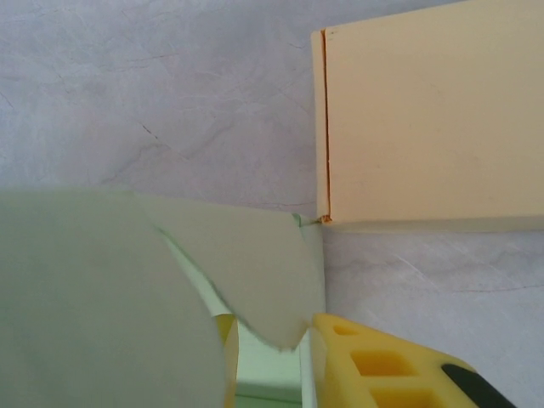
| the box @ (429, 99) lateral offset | right 7.2 centimeters |
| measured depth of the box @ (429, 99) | 15.1 centimeters |
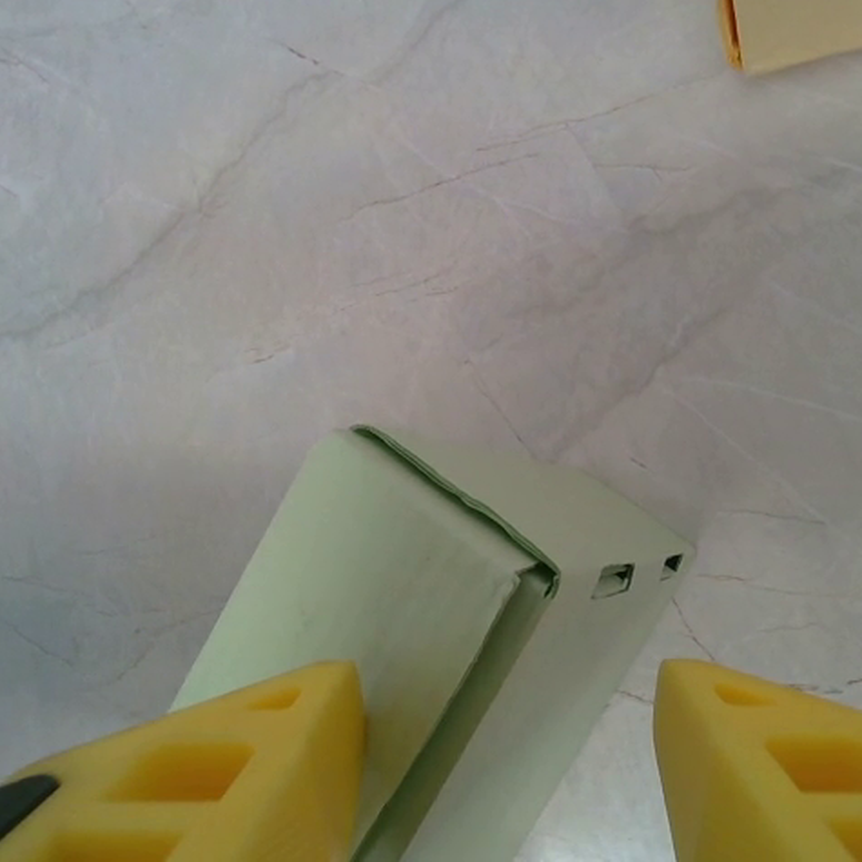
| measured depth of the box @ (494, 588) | 8.8 centimeters |
